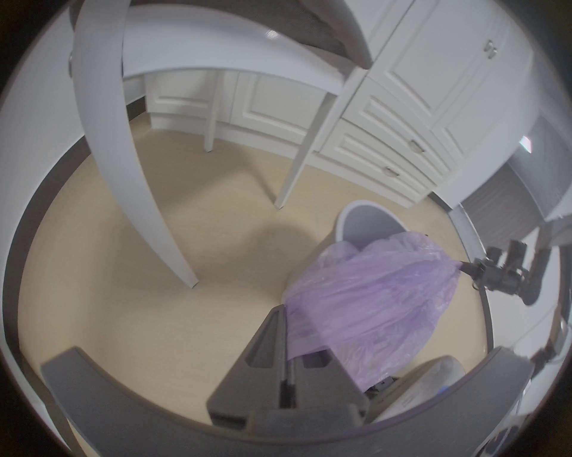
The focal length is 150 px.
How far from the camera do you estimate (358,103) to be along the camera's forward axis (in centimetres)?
43.6

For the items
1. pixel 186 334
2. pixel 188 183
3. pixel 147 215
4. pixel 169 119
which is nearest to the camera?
pixel 147 215

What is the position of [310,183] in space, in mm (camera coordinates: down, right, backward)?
(-192, 104, -629)

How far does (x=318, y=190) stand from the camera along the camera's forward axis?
623 millimetres

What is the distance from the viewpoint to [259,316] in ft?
1.020

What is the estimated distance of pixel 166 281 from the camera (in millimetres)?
275

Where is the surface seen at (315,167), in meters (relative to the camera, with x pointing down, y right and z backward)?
(-0.298, 0.146, -0.713)

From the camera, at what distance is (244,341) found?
27.2 cm

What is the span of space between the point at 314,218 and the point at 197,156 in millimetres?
490

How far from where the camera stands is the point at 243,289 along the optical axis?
0.332 meters

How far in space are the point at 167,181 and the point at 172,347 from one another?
45.4cm

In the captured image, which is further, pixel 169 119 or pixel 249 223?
pixel 169 119

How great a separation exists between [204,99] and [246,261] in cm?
61.0

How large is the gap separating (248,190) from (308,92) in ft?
1.352

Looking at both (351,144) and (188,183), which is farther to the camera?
(351,144)

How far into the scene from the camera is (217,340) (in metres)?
0.255

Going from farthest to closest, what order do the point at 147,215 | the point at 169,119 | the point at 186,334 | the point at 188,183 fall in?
1. the point at 169,119
2. the point at 188,183
3. the point at 186,334
4. the point at 147,215

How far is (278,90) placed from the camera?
42.5cm

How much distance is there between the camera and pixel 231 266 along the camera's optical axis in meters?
0.349

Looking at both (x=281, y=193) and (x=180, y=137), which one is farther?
(x=180, y=137)

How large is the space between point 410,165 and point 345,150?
0.375m

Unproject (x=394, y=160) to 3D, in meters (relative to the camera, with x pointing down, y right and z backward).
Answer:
(-0.336, 0.535, -0.619)

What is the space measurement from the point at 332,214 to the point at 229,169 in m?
0.416
